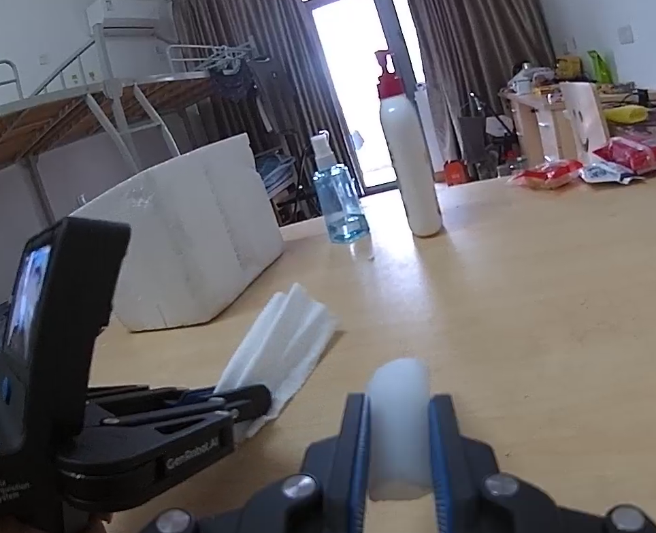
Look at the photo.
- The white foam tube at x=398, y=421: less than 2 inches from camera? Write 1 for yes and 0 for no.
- 0
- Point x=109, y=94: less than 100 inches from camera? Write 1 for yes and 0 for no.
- 1
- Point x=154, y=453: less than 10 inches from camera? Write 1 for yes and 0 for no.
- 1
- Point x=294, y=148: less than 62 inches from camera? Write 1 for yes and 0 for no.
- 0
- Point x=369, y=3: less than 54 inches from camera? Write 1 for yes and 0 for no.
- 0
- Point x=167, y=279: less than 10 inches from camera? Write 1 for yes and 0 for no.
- 0
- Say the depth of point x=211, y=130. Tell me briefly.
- Estimated at 158.9 inches.
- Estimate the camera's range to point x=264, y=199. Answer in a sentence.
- That's 20.3 inches.
